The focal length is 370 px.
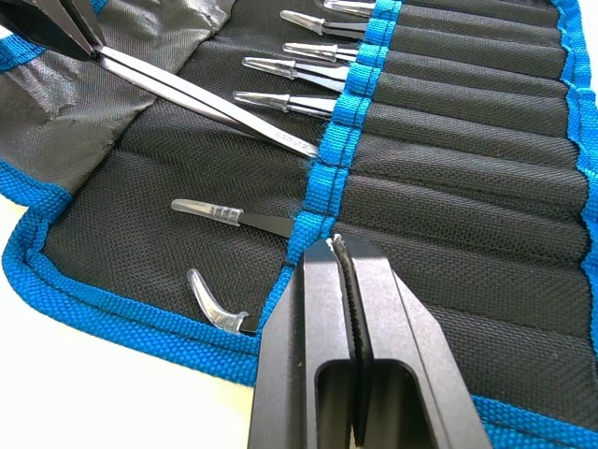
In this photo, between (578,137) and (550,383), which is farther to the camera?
(578,137)

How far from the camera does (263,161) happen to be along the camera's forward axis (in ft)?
0.408

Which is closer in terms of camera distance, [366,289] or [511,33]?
[366,289]

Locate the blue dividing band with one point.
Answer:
(348, 103)

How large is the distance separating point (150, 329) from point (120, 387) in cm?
1.6

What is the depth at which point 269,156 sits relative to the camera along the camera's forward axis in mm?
125

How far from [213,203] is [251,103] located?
0.157 ft

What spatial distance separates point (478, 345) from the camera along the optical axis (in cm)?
9.1

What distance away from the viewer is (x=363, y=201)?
11.2 centimetres

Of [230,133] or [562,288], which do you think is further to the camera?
[230,133]

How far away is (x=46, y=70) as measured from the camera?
0.148 meters

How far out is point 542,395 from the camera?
0.085 meters

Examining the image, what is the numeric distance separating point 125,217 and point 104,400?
0.177ft

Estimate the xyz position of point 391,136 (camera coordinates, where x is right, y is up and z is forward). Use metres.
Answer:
(0.033, 0.031, 0.129)

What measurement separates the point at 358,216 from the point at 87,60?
0.111 meters

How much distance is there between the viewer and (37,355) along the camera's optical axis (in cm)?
9.9

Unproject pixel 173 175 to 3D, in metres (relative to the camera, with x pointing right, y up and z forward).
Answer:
(-0.043, 0.016, 0.126)

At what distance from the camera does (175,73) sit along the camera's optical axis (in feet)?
0.518
